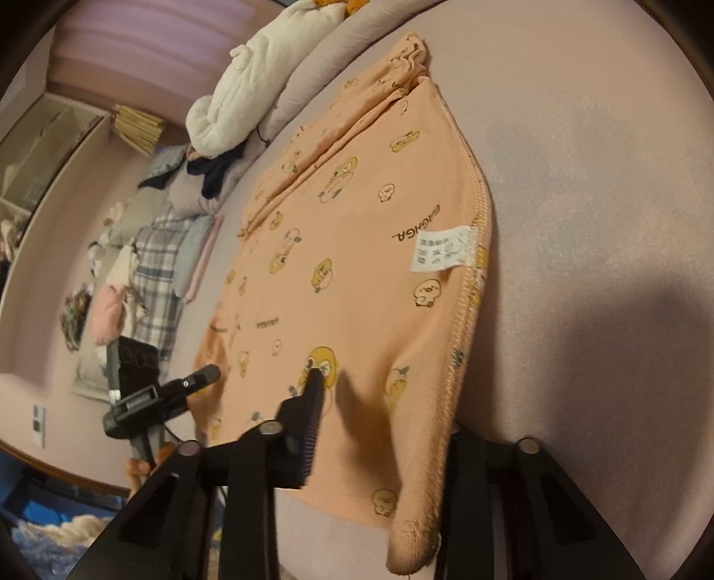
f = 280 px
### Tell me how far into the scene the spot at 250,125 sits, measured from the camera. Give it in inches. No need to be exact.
about 21 inches

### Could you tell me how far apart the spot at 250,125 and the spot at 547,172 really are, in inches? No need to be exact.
about 27 inches

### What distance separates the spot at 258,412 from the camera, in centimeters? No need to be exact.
about 18 centimeters

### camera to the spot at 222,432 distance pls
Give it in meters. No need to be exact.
about 0.22 meters

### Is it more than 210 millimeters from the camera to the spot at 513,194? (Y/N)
N

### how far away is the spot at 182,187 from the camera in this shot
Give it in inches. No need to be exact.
about 33 inches

